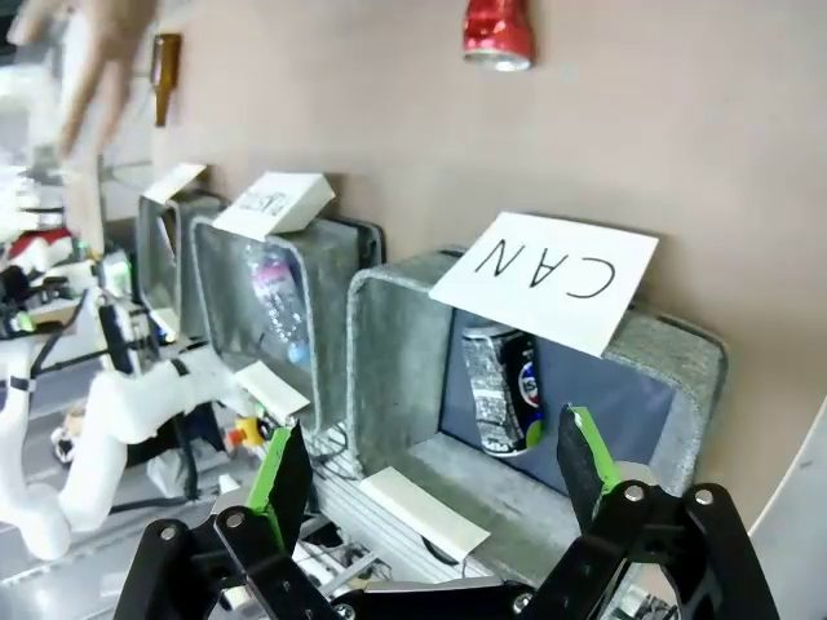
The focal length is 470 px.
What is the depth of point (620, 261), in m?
0.270
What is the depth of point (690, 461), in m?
0.218
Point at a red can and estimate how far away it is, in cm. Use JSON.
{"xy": [498, 34], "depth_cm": 29.0}
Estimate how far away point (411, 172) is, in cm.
43.0
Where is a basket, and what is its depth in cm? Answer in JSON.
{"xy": [388, 336], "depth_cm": 42.8}
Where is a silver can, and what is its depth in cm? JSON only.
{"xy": [498, 380], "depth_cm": 36.9}
